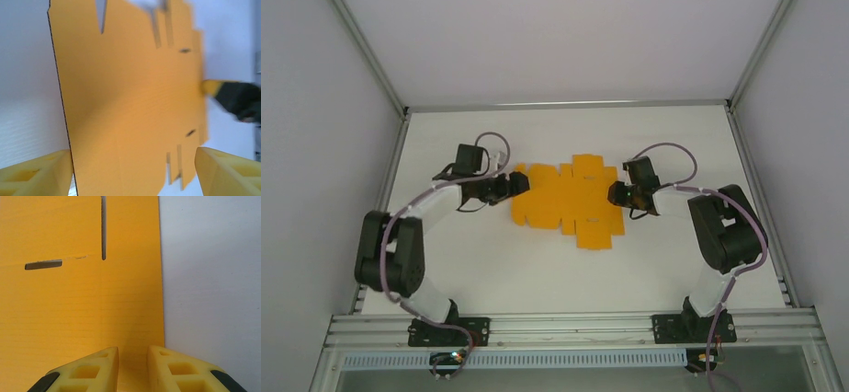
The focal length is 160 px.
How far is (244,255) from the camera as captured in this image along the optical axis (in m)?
0.085

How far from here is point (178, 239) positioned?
0.322 ft

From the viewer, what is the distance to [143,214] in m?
0.102

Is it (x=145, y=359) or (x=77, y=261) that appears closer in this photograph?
(x=145, y=359)

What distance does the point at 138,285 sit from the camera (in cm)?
9.8

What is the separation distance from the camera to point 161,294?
9.4 centimetres

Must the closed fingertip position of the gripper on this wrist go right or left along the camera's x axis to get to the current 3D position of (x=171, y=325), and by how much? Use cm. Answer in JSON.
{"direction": "right", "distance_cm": 2.3}

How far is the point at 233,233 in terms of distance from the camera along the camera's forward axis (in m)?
0.088

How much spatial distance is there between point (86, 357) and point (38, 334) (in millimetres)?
58

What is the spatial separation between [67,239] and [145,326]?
8.5cm

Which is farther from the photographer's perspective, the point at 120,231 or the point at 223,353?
the point at 120,231

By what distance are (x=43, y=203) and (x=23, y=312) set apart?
0.091 metres

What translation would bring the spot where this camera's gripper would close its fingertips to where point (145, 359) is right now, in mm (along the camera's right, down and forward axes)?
(7, 3, -1)

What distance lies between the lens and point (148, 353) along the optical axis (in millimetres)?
94

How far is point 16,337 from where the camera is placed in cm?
11.9

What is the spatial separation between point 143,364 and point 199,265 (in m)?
0.066

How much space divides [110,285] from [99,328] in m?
0.028

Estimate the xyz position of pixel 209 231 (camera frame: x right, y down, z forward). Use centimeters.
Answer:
(4.5, -3.6, 9.2)

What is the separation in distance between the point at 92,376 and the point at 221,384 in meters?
0.053

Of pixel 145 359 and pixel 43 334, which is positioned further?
pixel 43 334

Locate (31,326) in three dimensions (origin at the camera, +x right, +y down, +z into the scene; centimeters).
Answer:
(-7.3, 2.4, 11.6)

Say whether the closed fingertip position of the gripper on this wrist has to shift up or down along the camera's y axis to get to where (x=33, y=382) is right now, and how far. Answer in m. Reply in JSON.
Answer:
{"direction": "down", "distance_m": 0.029}

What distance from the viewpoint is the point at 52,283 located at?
117mm

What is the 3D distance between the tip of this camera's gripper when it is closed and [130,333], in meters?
0.012

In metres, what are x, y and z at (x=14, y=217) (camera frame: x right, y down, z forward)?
(-0.103, -0.068, 0.139)
